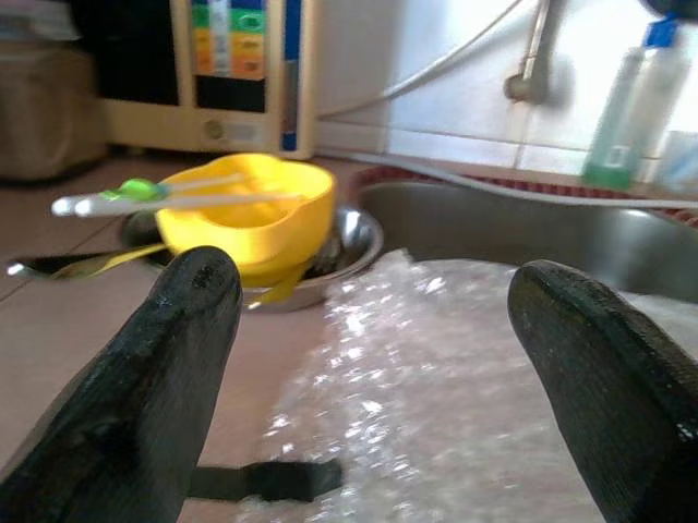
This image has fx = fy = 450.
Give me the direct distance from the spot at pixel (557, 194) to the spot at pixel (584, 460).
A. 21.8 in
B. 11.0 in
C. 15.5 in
A. 21.8 in
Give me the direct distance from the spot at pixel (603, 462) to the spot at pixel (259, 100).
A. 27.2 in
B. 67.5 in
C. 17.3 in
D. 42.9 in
C. 17.3 in
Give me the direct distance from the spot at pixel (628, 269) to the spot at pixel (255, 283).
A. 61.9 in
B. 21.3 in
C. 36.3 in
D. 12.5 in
B. 21.3 in
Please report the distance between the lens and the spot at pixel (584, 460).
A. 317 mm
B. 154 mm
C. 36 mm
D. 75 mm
D. 75 mm
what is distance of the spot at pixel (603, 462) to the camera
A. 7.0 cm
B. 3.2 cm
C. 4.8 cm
A. 7.0 cm
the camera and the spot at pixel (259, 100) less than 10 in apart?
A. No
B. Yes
A. No
